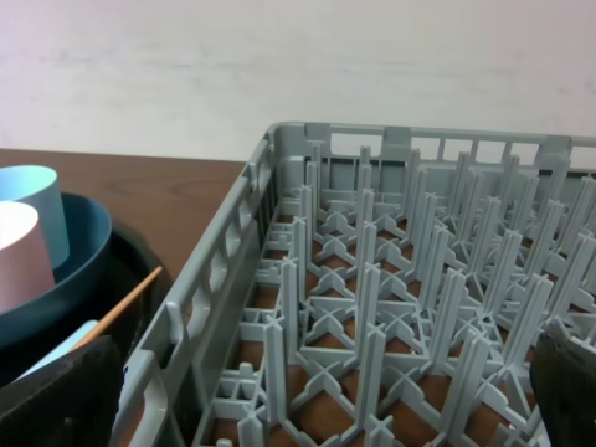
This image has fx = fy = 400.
Should a hand pushing the pale blue cup toward the gripper rest on its right side, camera's view?
no

Sideways bump of the pale blue cup with the gripper: leading edge is right or left, camera view?
left

